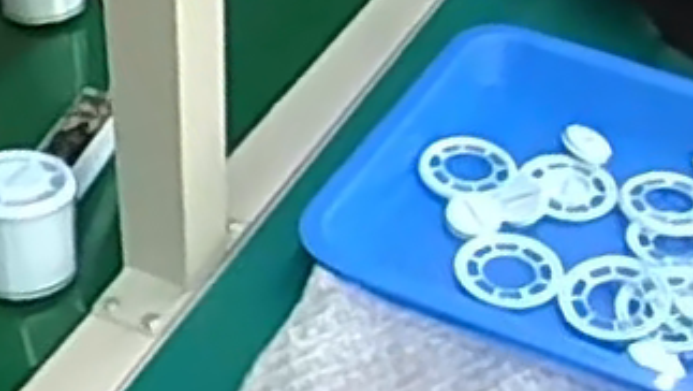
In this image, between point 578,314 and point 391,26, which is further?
point 391,26

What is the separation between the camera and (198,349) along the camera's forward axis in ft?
2.140

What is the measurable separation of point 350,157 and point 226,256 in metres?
0.102

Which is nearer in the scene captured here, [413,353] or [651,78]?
[413,353]

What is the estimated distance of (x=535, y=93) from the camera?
85.5 cm

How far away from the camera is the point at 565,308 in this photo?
2.340 feet

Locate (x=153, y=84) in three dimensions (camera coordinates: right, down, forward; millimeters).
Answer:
(-88, -50, 623)

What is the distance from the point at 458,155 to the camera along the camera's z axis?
2.614ft

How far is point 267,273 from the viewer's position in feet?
2.259

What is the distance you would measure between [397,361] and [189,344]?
102mm

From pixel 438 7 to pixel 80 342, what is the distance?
36.1cm

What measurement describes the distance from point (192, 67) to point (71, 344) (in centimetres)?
16.2

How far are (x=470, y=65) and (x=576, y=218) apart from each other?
0.473 feet

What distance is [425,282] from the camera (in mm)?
705

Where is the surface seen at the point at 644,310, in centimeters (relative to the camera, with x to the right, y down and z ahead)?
(15.8, 6.1, 70.9)

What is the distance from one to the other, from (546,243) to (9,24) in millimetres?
407

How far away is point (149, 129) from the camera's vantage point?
2.100 ft

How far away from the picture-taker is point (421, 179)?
0.785m

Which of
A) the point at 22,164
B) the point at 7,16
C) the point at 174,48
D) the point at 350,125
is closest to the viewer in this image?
the point at 174,48

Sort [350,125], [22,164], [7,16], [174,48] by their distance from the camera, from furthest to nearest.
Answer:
[7,16] > [350,125] > [22,164] > [174,48]

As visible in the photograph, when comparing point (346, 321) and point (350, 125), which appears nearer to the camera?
point (346, 321)

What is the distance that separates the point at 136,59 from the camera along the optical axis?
616 millimetres

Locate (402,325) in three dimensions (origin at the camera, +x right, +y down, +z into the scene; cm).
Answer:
(2.8, 6.5, 67.0)
